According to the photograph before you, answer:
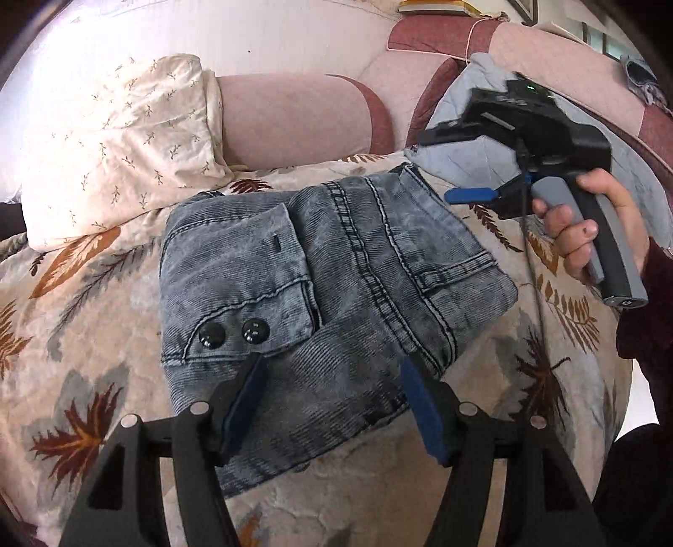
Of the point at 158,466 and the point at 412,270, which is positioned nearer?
the point at 158,466

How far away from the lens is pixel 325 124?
461mm

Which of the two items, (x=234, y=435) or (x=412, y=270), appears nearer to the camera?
(x=234, y=435)

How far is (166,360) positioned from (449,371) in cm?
18.1

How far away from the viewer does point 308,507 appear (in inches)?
4.00

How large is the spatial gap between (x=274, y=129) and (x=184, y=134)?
18.1 centimetres

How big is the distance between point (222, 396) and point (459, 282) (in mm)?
125

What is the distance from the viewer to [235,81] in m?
0.361

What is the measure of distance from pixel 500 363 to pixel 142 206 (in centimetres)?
45.6

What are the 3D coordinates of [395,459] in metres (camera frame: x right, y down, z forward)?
(0.037, 0.100, 0.126)

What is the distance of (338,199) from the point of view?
0.145 metres

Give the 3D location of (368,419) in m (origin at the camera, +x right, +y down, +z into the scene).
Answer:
(0.016, 0.056, 0.102)

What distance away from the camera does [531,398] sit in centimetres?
15.0

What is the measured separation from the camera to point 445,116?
1.511ft

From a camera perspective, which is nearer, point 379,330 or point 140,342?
point 379,330

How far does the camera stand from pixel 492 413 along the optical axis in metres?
0.143

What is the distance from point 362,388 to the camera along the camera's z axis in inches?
4.16
